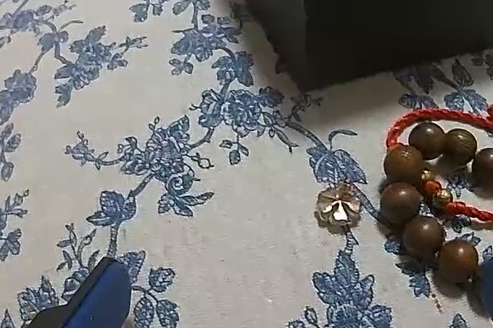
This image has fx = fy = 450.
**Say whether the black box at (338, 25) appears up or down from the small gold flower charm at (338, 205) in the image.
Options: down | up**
up

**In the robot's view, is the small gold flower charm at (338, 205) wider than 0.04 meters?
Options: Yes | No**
No

